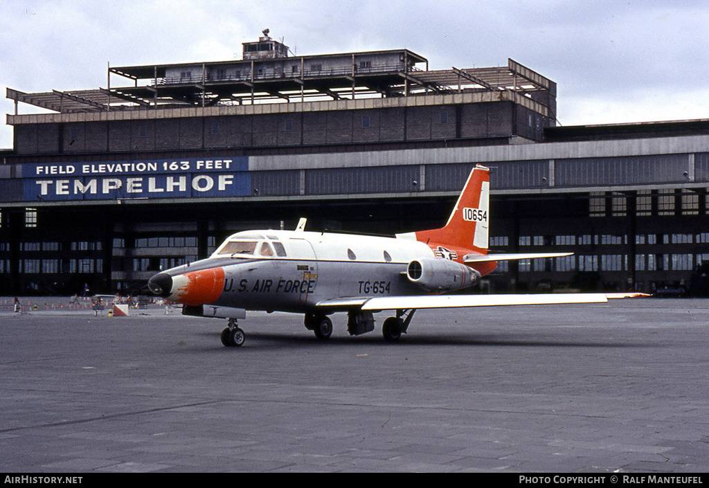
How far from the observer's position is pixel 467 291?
76312mm

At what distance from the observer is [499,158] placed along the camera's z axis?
2741 inches

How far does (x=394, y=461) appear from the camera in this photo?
8266 millimetres

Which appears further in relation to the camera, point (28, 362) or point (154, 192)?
point (154, 192)

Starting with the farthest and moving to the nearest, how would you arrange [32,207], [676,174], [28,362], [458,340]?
[32,207] → [676,174] → [458,340] → [28,362]

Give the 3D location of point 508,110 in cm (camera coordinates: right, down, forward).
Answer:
(1414, -1226, 7950)

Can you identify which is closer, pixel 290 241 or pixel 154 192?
pixel 290 241

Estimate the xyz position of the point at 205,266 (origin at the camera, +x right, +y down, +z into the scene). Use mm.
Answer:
(-3999, 612, 23219)

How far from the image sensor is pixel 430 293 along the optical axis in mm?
30047

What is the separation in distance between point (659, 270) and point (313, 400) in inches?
2841

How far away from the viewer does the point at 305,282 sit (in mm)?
26031

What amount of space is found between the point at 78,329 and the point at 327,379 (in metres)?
19.3

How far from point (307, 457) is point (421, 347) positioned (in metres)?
15.4

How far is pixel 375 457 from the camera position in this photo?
27.8ft

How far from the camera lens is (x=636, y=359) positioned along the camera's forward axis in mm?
19219

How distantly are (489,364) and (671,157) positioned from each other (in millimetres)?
52109

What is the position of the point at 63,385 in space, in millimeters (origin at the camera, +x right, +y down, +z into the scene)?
(-5010, 2431, 14906)

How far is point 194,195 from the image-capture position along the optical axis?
76062mm

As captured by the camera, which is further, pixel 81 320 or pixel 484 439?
pixel 81 320

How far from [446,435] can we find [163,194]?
69348 mm

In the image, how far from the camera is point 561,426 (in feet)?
33.7

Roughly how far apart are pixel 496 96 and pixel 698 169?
20.7 meters

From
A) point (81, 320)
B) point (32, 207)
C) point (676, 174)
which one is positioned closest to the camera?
point (81, 320)
